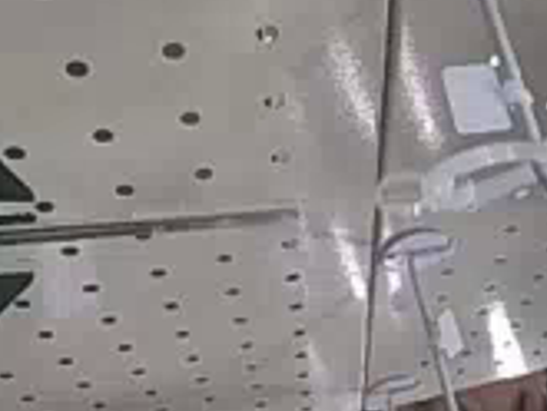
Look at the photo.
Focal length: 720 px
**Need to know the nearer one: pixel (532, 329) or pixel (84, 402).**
Closer: pixel (84, 402)

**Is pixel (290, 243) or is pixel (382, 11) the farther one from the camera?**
It's pixel (290, 243).

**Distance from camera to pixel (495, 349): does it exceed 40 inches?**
no

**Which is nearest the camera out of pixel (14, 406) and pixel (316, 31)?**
Pixel (316, 31), by the look of it.

